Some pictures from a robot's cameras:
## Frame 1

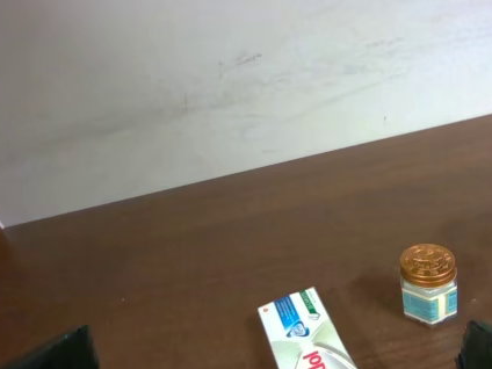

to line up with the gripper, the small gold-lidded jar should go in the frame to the left.
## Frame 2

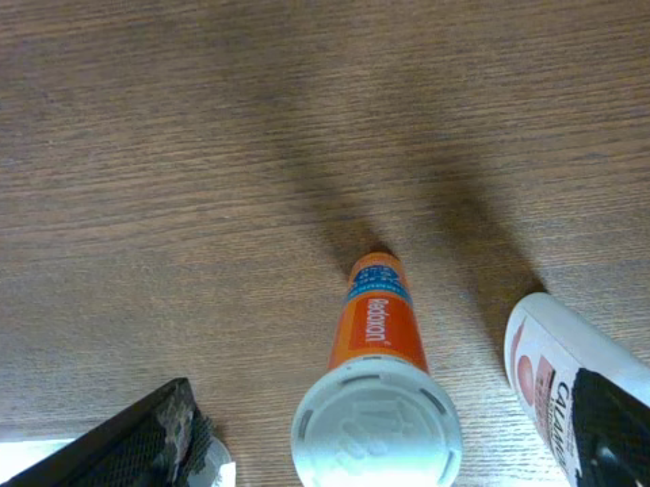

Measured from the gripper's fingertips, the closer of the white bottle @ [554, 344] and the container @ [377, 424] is the container.
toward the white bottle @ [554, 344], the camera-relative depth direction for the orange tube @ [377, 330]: farther
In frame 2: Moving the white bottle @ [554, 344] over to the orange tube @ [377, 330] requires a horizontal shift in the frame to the left.
